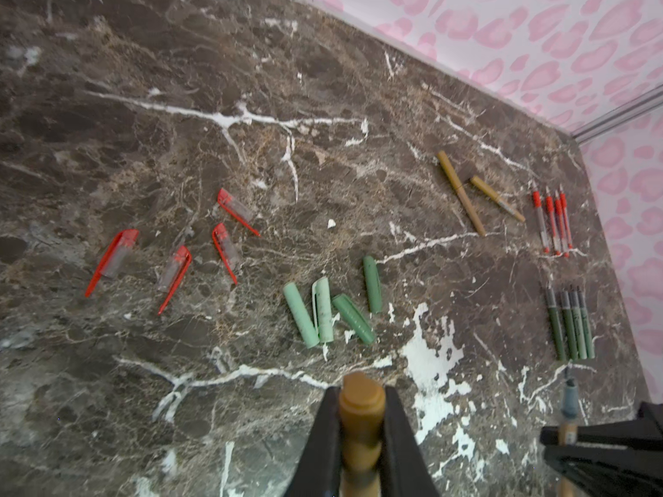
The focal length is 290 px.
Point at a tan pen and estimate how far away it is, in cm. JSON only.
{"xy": [441, 156], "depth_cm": 43.7}
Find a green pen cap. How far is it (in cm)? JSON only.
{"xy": [351, 315], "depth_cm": 29.6}
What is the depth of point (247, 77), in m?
0.315
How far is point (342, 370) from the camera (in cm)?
28.9
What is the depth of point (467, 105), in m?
0.531
